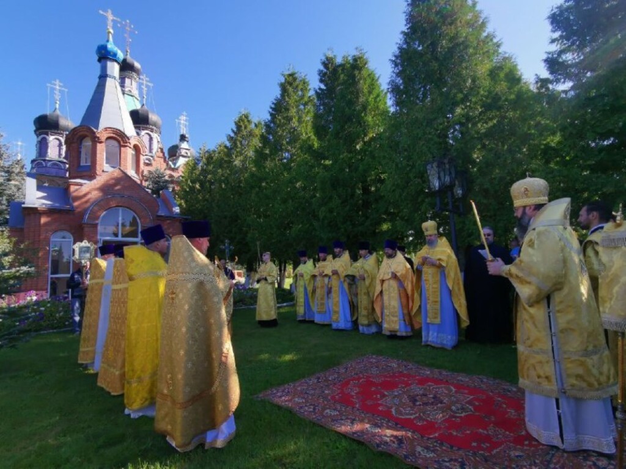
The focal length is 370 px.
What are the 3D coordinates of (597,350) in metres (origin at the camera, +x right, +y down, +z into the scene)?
(2.56, 1.05, 3.36)

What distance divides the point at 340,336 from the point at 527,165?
244 inches

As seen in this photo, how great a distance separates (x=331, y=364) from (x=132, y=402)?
3.31 meters

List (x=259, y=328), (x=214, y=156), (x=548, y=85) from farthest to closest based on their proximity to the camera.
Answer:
1. (x=214, y=156)
2. (x=259, y=328)
3. (x=548, y=85)

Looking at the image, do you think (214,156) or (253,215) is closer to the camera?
(253,215)

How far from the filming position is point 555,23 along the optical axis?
332 inches

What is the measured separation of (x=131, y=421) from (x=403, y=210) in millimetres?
9247

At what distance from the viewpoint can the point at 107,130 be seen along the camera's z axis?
24188 millimetres

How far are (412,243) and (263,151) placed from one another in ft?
36.0

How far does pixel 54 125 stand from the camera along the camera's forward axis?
4528 cm

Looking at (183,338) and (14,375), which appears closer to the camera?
(183,338)

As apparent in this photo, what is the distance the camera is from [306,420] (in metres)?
4.27

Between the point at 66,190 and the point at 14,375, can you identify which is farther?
the point at 66,190

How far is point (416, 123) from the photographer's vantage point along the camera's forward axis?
11.0 m

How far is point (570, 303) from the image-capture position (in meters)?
3.41

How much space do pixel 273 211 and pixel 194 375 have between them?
14447 millimetres

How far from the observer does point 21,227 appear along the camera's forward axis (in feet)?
68.1

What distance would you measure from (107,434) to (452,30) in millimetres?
12623

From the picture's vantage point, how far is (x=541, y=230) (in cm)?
354

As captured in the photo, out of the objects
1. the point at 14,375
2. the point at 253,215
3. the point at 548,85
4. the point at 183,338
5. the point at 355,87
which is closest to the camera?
the point at 183,338

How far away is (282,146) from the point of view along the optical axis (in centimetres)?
2000

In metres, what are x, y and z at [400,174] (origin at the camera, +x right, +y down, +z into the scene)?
(2.67, -1.83, 11.37)

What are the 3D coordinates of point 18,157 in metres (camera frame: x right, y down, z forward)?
(-20.08, -5.28, 25.45)
